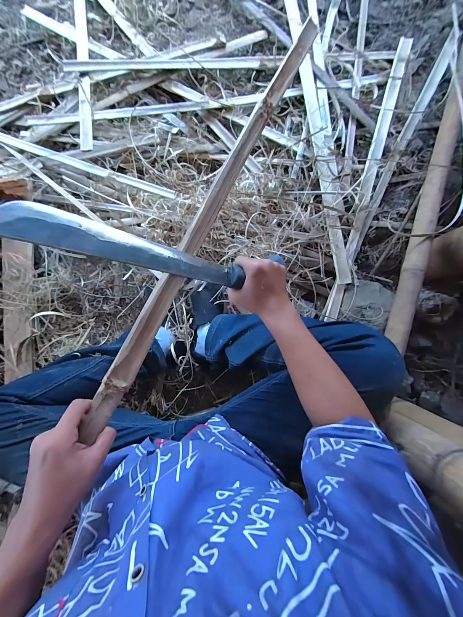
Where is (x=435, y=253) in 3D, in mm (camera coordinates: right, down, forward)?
(498, -135, 592)

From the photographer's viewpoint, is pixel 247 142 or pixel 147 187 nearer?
pixel 247 142

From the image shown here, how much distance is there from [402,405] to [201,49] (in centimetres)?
105.0

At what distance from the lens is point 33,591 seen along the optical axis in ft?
0.835

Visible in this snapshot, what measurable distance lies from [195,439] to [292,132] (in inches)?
32.23

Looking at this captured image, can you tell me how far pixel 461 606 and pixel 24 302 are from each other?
849mm

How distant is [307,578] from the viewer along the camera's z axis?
0.174 metres

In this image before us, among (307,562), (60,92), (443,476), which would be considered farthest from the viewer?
(60,92)

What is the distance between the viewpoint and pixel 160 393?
26.40 inches

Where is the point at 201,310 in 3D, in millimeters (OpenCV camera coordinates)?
(-76, 6, 611)

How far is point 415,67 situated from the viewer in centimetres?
73.5

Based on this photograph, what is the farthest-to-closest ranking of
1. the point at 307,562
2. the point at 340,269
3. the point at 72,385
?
the point at 340,269, the point at 72,385, the point at 307,562

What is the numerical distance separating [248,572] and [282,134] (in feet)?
2.885

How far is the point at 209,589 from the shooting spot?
0.190 meters

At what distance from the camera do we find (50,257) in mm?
659

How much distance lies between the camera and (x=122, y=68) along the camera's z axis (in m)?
0.685

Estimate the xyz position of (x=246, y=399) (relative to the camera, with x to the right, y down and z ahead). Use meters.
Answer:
(0.030, 0.179, 0.477)

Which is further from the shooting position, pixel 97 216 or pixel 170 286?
pixel 97 216

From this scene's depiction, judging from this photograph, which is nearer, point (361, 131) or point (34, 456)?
point (34, 456)

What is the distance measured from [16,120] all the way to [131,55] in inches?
14.66

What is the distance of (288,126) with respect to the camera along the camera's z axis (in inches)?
27.72

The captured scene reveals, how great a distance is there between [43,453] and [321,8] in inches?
49.62

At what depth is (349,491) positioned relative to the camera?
240mm
